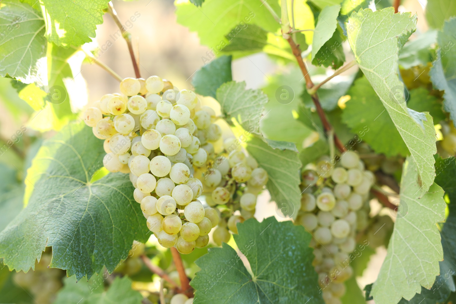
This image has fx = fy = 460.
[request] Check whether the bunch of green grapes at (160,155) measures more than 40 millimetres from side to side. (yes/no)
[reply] Yes
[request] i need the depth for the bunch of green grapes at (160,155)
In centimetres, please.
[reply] 34.4 centimetres
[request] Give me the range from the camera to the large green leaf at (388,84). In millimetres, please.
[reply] 314 millimetres
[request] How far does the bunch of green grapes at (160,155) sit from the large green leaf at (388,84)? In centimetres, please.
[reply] 17.0 centimetres
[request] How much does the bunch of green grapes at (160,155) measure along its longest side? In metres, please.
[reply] 0.134 metres
